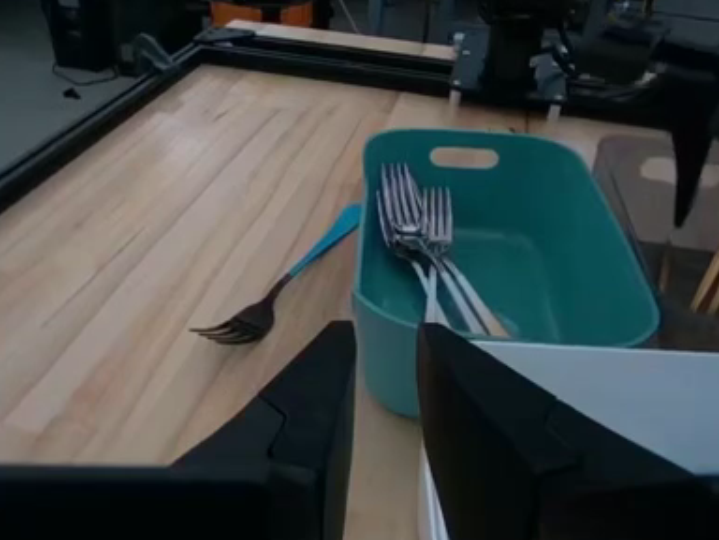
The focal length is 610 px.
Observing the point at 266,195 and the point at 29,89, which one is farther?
the point at 29,89

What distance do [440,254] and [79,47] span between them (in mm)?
3067

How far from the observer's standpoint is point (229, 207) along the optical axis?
48.3cm

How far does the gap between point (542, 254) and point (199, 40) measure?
1.717 ft

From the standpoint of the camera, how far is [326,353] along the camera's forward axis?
9.0cm

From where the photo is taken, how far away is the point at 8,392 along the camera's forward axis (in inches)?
12.69

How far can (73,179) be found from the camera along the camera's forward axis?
50.2 centimetres

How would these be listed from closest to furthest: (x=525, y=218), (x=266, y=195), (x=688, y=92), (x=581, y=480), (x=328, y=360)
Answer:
(x=581, y=480)
(x=328, y=360)
(x=688, y=92)
(x=525, y=218)
(x=266, y=195)

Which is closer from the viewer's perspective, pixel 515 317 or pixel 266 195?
pixel 515 317

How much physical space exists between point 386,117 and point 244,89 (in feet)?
0.554

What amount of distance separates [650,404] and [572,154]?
20.5 centimetres

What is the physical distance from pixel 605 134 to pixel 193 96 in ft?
1.446

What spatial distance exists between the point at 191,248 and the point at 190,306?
0.211 ft

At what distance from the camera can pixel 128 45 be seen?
2.884 m

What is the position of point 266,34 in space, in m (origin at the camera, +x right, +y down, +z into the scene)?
(-0.122, -0.310, 0.785)

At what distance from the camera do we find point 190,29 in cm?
291.6

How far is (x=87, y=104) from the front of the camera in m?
2.580

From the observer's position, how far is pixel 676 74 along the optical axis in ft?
0.959

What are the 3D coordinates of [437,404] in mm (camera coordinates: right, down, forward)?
(11, 20, 91)

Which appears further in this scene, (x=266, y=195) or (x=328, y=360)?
(x=266, y=195)

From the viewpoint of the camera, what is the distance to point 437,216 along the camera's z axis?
1.428ft

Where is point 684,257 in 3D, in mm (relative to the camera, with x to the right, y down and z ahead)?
(243, -9, 460)

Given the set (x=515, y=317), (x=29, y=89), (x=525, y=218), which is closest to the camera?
(x=515, y=317)
